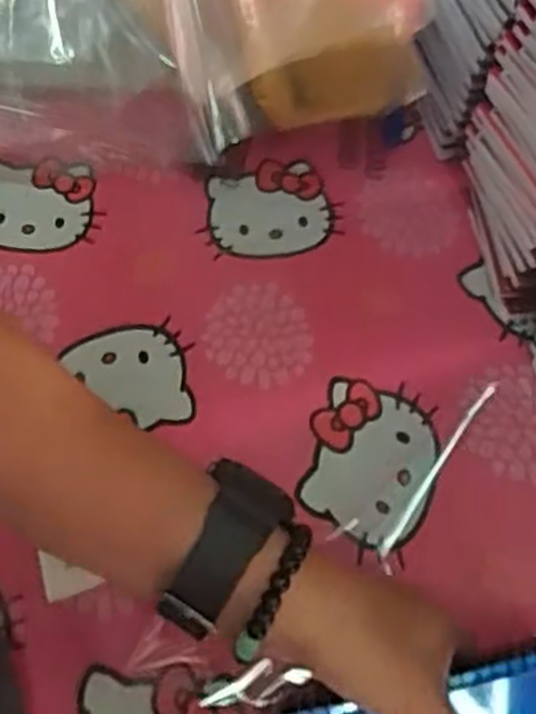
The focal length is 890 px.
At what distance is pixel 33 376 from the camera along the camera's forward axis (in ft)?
1.176

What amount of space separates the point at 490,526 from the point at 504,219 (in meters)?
0.169

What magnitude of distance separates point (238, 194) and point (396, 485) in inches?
8.15

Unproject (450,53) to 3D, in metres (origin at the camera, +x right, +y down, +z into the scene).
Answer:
(0.114, -0.189, 0.538)

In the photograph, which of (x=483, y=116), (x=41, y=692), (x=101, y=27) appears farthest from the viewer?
(x=101, y=27)

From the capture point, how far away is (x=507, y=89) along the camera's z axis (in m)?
0.463

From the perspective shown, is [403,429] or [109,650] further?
[403,429]

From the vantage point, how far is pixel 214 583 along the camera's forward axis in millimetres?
369

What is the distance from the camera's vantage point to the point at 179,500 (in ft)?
1.203

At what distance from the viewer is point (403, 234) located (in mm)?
568

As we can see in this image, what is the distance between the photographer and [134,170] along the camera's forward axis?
0.576 m

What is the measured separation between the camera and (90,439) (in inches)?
14.02

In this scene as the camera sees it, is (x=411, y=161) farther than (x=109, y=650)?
Yes

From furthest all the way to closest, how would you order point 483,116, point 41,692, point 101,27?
point 101,27 > point 483,116 > point 41,692

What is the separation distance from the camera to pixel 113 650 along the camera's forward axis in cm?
45.6

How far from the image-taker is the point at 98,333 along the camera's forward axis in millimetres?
526

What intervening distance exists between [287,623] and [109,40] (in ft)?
1.268

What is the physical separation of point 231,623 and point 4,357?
0.137 m

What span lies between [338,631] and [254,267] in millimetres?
246

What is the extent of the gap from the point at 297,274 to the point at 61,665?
25.0 centimetres

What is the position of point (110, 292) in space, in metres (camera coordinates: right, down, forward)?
(-0.096, -0.040, 0.537)

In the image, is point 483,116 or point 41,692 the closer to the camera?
point 41,692

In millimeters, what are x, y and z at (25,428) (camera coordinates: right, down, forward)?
(-94, 26, 348)
